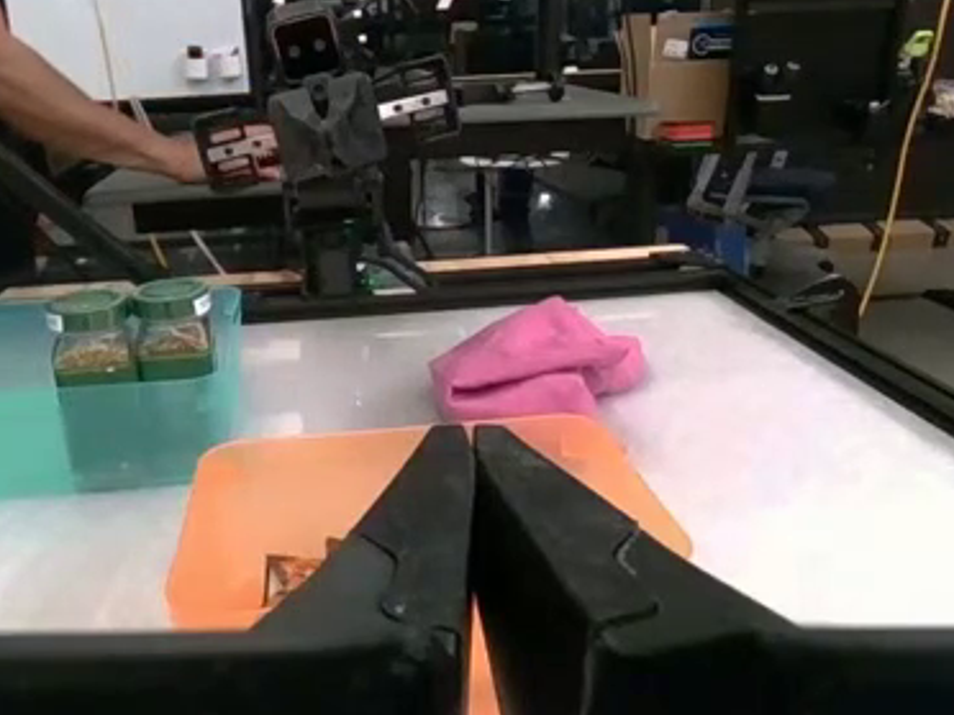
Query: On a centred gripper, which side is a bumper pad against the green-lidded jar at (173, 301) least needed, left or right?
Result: right
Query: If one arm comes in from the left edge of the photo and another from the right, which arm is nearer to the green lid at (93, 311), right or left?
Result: left
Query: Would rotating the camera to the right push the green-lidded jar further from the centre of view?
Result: yes
